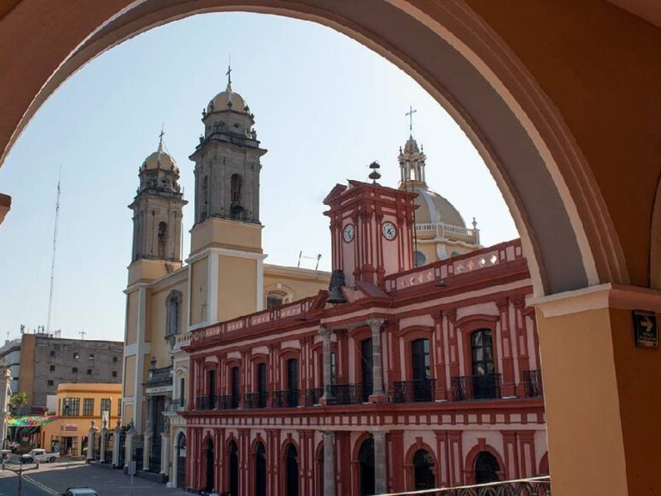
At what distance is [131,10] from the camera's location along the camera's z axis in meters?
2.70

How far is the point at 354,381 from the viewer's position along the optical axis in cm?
1726

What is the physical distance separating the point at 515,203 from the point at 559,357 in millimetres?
900

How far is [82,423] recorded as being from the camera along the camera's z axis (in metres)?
46.7

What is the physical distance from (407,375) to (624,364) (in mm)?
12526

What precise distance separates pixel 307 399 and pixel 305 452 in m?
1.41

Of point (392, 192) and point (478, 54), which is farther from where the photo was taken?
point (392, 192)

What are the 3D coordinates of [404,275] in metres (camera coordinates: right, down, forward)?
(1.76, 0.67, 16.73)

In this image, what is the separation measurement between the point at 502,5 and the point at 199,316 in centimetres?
2534

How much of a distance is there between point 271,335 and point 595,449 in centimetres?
1783

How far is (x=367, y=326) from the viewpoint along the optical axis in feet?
55.7

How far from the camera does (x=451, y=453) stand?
14506 millimetres

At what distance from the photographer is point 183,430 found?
26.7 metres

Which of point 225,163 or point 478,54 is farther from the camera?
point 225,163

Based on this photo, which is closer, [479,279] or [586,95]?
[586,95]

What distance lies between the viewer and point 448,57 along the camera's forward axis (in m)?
3.67

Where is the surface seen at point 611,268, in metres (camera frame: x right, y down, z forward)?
(1.51, 0.11, 3.81)

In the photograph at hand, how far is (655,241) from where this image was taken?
4.09 metres

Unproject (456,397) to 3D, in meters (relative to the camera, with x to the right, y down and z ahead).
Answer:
(2.63, 3.12, 14.59)

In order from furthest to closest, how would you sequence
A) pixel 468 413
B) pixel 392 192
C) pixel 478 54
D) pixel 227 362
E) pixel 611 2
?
pixel 227 362
pixel 392 192
pixel 468 413
pixel 611 2
pixel 478 54

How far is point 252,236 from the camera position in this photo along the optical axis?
2826 centimetres

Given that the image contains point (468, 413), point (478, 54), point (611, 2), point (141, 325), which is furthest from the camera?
point (141, 325)

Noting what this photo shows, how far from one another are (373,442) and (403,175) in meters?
17.8
